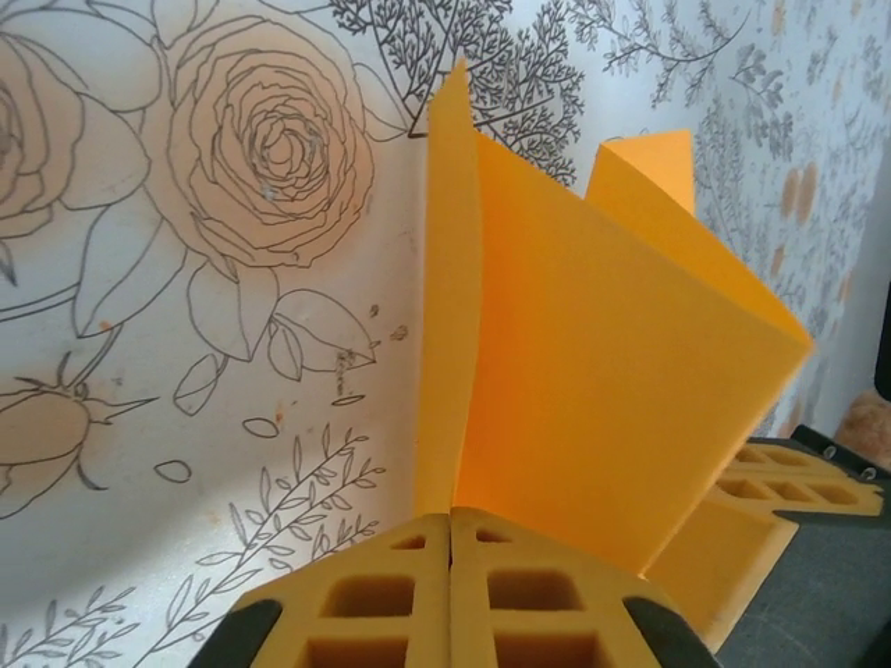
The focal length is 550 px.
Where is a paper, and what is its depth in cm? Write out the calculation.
Position in the image: (635, 354)
Edge pixels: (481, 326), (785, 380)
Span in the image = √((785 - 481)² + (380 - 326)²) = 309 px
Actual span ≈ 5.1 cm
Depth = focal length · actual span / span in the image = 550 · 5.1 / 309 = 9.1 cm
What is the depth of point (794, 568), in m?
0.12
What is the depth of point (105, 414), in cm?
7.9
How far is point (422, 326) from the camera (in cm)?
12.1
